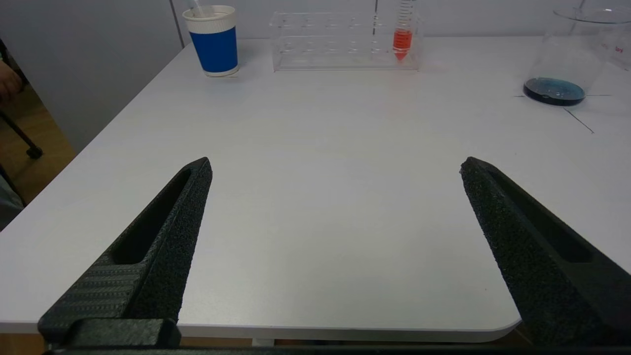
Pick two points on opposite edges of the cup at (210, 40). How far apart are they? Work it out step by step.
Physical size ≈ 6.5 cm
Endpoints: (193, 42), (235, 39)
Size in the image = √((235 - 193)² + (42 - 39)²) = 42 px
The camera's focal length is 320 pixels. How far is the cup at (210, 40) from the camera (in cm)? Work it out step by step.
Depth = focal length × physical size / size in the image = 320 × 6.5 / 42 = 49.5 cm
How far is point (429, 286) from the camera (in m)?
0.228
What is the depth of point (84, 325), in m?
0.061
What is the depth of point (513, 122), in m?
0.388
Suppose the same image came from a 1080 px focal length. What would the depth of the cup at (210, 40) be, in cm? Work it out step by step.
Depth = focal length × physical size / size in the image = 1080 × 6.5 / 42 = 167.1 cm
